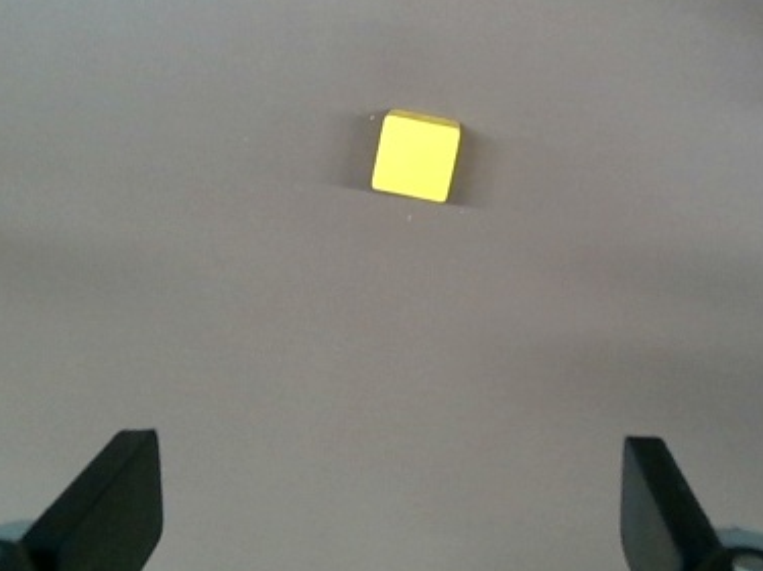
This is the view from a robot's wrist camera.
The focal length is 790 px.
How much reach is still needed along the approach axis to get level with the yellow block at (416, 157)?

Looks like 14in.

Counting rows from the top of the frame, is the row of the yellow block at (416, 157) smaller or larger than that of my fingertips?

The row number is smaller for the yellow block at (416, 157).

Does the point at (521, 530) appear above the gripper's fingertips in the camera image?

No.

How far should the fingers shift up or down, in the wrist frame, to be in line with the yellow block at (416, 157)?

Should be 1in up.

